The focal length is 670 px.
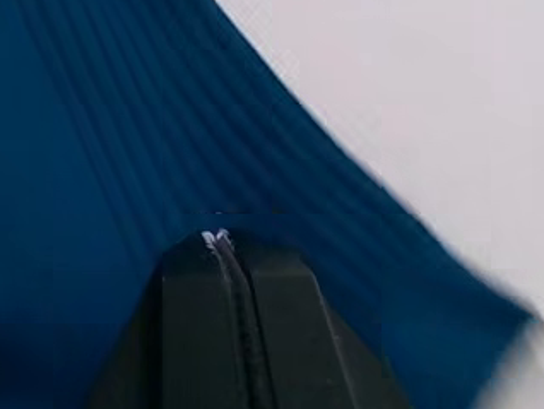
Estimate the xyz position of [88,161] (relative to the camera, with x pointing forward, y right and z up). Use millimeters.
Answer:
(101, -28, 6)

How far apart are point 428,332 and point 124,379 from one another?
0.046 m

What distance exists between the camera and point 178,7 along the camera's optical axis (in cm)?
11.6

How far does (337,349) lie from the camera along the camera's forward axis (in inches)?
2.68

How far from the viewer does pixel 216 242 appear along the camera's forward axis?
9.1 centimetres

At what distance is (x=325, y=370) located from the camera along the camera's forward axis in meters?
0.065

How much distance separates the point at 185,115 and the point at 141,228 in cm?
2.1

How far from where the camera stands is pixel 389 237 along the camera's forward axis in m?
0.100

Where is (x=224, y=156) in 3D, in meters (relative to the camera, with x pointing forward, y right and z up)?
(0.103, -0.007, 0.007)

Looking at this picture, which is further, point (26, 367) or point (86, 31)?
point (86, 31)

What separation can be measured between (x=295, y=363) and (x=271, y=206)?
0.039m

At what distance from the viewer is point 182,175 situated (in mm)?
101

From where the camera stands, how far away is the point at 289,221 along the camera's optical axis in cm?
10.0

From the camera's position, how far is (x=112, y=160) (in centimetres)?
10.1

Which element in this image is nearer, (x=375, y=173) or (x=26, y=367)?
(x=26, y=367)

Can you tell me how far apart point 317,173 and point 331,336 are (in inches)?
1.52

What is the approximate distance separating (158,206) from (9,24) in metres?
0.045

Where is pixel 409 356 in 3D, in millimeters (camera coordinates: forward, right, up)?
(92, 18, -20)

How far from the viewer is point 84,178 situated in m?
0.099

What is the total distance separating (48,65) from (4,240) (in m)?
0.034
